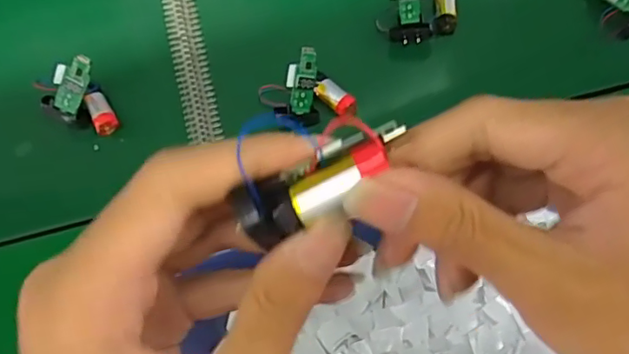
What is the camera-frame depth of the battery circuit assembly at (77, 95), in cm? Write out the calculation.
Opposite edges: (74, 55), (111, 134)
True span parallel to the image plane ≈ 6.1 cm
Span in the image = √((111 − 74)² + (134 − 55)²) = 87 px
Focal length ≈ 550 px
Distance = focal length × true span ÷ span in the image = 550 × 6.1 ÷ 87 = 38.6 cm
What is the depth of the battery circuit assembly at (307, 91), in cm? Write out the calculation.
Opposite edges: (300, 52), (356, 111)
True span parallel to the image plane ≈ 5.7 cm
Span in the image = √((356 − 300)² + (111 − 52)²) = 81 px
Distance = focal length × true span ÷ span in the image = 550 × 5.7 ÷ 81 = 38.7 cm
